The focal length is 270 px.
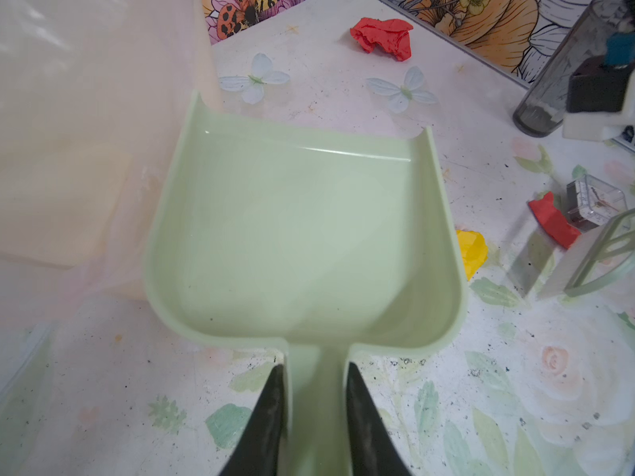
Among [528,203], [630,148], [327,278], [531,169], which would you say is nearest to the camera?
[327,278]

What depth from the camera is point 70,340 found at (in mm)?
256

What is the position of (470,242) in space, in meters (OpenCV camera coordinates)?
(0.172, 0.004, 0.303)

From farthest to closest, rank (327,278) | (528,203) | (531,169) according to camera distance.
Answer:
(531,169) > (528,203) > (327,278)

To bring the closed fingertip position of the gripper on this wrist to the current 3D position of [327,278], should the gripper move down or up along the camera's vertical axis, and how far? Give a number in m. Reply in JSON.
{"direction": "up", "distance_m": 0.030}

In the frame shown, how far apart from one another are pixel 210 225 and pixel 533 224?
388 mm

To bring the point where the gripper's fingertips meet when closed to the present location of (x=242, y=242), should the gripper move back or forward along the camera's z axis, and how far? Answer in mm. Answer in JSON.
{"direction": "forward", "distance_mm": 33}

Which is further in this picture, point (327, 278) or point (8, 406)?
point (8, 406)

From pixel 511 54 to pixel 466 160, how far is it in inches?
12.28

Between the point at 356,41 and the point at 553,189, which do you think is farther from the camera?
the point at 356,41

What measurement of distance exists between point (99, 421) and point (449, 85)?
59.8 centimetres

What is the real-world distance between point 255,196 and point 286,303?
5.4 cm

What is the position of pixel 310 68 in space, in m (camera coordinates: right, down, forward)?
(-0.011, -0.264, 0.437)

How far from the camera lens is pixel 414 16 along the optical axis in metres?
0.551

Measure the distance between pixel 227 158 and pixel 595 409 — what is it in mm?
386

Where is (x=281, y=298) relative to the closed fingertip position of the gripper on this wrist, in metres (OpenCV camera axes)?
(-0.015, -0.022, 0.027)

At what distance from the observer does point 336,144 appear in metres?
0.158

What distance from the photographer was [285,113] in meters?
0.391

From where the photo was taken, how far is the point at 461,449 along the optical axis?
242 mm

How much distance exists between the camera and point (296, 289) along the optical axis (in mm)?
126

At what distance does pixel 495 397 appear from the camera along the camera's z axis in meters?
0.261

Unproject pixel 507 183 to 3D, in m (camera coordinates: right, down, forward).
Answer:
(0.259, -0.069, 0.365)

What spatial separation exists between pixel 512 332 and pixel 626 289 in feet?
0.518

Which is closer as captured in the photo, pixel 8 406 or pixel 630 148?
pixel 8 406

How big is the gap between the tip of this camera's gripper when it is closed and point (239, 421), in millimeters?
189

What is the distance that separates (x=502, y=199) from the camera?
0.353m

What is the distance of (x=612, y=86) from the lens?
6.82 inches
